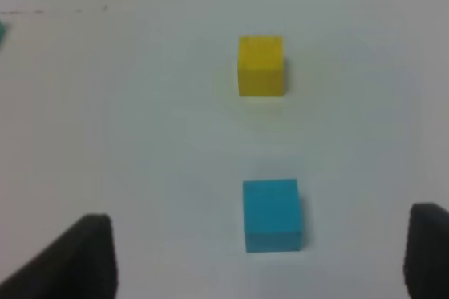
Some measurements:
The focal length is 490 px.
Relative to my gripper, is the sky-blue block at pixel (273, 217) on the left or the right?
Right.
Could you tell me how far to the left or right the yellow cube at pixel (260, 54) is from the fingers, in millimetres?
Right: 25 mm.
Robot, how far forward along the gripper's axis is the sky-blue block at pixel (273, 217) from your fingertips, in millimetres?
185 mm.
